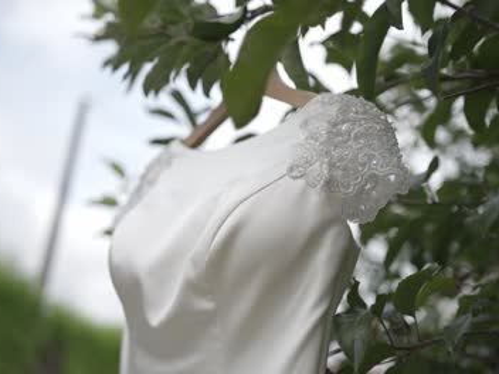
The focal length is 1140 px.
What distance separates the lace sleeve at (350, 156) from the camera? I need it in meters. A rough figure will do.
1.8 m.

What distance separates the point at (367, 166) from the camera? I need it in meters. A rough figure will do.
1.8 m.

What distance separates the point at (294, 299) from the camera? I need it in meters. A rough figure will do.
1.8 m.

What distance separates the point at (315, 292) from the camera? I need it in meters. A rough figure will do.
1.8 m.

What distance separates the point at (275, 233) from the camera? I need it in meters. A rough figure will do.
1.8 m.

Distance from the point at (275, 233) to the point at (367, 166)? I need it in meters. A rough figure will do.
0.2 m.

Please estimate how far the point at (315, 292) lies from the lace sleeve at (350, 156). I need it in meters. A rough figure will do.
0.2 m.

